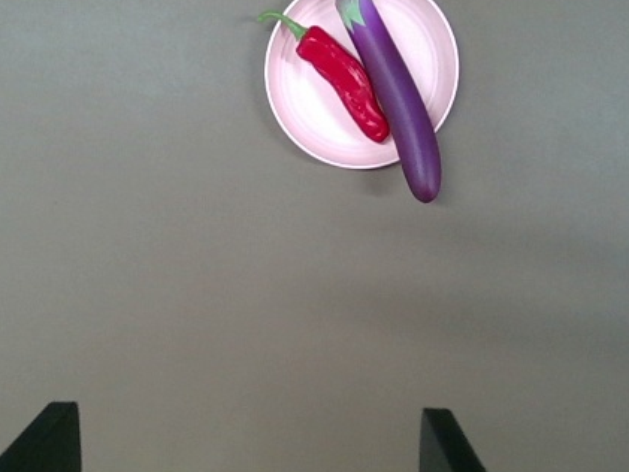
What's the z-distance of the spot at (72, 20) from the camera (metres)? I'd say 0.604 metres.
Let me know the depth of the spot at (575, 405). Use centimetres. Estimated at 68.9 centimetres.
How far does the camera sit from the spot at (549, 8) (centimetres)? Around 61.0 centimetres.
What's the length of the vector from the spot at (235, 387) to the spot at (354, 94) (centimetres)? I get 36.2 centimetres.
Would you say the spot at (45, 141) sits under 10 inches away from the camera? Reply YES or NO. NO
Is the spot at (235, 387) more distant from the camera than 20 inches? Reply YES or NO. YES
